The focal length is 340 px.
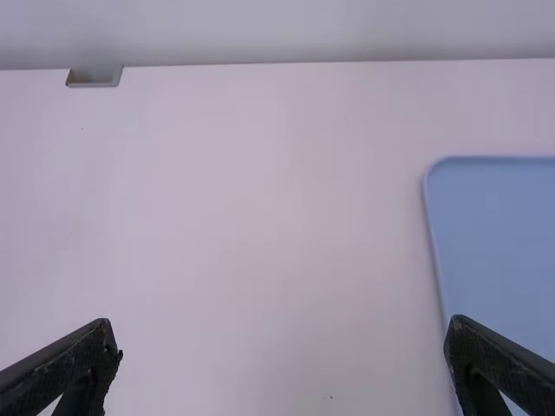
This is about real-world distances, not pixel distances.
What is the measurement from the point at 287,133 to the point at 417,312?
21.0cm

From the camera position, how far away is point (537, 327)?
0.27 metres

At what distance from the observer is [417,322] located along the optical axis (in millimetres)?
273

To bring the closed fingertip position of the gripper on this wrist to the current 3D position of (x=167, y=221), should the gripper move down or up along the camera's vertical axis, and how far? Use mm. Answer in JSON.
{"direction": "up", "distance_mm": 26}

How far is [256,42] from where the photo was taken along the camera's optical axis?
39.8 centimetres

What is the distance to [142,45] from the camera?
0.40 meters

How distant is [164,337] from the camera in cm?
27.5

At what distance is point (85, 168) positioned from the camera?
0.35 metres

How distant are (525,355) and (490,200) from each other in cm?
28.9

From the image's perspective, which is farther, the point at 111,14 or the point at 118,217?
the point at 111,14

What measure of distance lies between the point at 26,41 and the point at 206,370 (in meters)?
0.43

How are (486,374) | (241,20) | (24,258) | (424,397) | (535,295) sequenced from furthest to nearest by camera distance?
1. (241,20)
2. (24,258)
3. (535,295)
4. (424,397)
5. (486,374)

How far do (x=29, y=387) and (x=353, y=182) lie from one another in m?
0.30

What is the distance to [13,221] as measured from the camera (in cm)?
32.3

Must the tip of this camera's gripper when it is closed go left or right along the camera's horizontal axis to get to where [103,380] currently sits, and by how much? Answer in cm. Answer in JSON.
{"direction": "left", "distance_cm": 4.7}

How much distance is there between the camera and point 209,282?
293mm

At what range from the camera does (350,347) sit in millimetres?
267

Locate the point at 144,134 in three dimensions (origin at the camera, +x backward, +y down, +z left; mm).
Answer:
(-361, -83, 143)

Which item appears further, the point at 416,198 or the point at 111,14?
the point at 111,14

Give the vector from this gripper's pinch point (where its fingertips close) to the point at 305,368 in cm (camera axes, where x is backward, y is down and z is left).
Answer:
(-16.7, 8.6, -2.0)

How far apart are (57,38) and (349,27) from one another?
0.34 m

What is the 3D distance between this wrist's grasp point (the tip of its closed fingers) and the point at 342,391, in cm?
19.4

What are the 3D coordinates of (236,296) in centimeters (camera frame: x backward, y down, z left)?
(-28.7, 7.1, 3.6)

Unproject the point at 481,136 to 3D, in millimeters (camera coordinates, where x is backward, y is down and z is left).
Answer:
(-346, -78, -208)

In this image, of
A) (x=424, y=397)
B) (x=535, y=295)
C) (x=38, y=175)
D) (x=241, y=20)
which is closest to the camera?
(x=424, y=397)

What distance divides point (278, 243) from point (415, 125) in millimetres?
193
